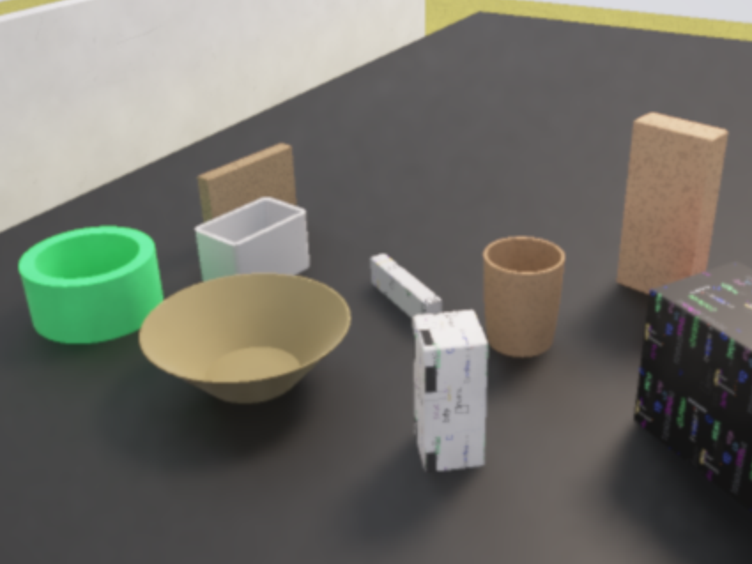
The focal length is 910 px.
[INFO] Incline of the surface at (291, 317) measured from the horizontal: 49 deg
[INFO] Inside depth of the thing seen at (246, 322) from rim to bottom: 1.6in
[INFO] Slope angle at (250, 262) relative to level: 90 deg
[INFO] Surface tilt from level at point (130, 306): 90 deg
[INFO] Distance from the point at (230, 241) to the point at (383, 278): 5.3in
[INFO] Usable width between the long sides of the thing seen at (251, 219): 1.7in
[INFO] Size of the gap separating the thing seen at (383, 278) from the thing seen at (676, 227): 6.2in
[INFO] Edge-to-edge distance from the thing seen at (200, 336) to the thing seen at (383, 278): 2.6in
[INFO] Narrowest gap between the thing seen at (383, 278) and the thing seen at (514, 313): 1.3in
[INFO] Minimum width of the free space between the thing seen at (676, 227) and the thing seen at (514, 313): 3.6in
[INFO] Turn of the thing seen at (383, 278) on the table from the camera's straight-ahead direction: 27 deg
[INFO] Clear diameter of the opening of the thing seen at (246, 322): 5.3in
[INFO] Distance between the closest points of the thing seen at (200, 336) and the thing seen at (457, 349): 2.4in
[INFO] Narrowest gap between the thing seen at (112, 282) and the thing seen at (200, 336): 1.8in
